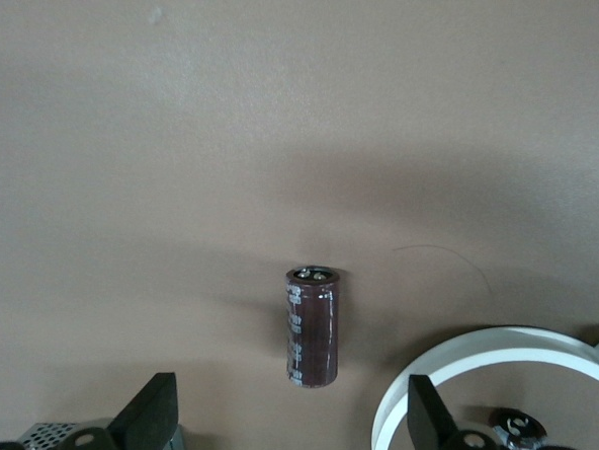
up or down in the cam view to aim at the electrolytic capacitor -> up
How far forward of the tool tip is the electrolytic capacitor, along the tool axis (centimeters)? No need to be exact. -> 4cm
